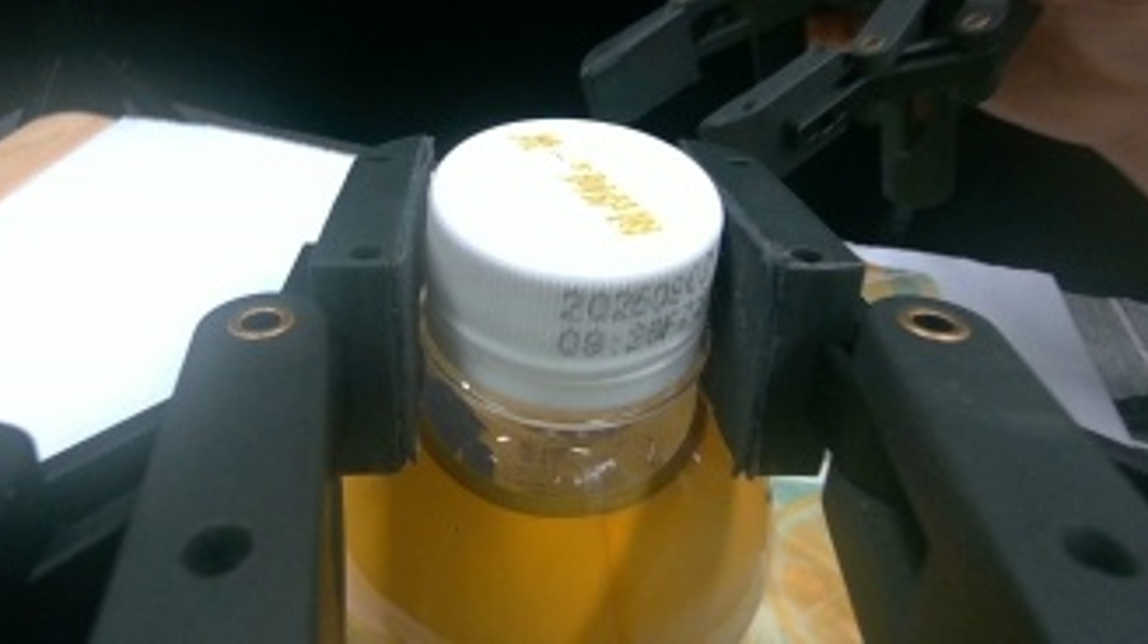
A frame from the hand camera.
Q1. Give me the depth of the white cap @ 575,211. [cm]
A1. 8.6

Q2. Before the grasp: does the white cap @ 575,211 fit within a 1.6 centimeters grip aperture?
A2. no

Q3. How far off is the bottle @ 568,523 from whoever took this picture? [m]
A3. 0.087

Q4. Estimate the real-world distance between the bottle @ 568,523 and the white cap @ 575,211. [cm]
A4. 3.6

